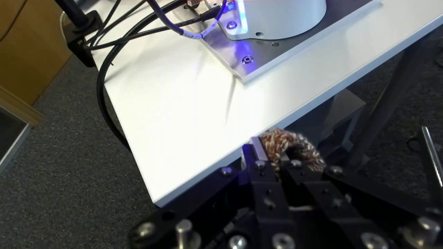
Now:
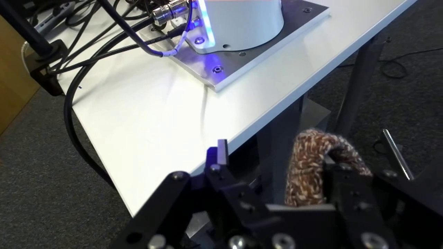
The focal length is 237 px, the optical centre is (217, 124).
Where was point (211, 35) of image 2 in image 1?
[244, 20]
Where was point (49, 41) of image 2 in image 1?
[85, 12]
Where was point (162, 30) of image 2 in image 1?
[196, 9]
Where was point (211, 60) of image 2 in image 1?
[242, 48]
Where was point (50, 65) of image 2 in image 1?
[85, 38]
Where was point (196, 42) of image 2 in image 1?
[228, 26]
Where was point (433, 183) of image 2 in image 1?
out of view
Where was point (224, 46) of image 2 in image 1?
[257, 34]
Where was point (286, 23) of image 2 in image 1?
[328, 10]
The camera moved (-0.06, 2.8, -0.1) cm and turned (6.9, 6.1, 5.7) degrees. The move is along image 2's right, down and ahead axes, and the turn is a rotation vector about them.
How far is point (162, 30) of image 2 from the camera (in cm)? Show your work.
Match in image 1: (196, 9)
Lens distortion: small
Corrected for the turn = (196, 9) rotated by (-6.9, -6.1, -5.7) degrees = (162, 45)
Disparity in y = 45 - 30 = 15 px
Pixels from centre = 45 - 124 = -79 px
Depth = (focal length * move down - pixels from centre * move ahead) / disparity = (237 * 2.8 - (-79) * (-0.1)) / 15 = (663.6 - 7.9) / 15 = 655.7 / 15 = 43.7 cm
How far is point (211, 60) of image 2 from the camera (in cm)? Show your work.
Match in image 1: (242, 48)
Lens distortion: small
Corrected for the turn = (242, 48) rotated by (-6.9, -6.1, -5.7) degrees = (210, 78)
Disparity in y = 78 - 60 = 18 px
Pixels from centre = 78 - 124 = -46 px
Depth = (focal length * move down - pixels from centre * move ahead) / disparity = (237 * 2.8 - (-46) * (-0.1)) / 18 = (663.6 - 4.6) / 18 = 659 / 18 = 36.6 cm
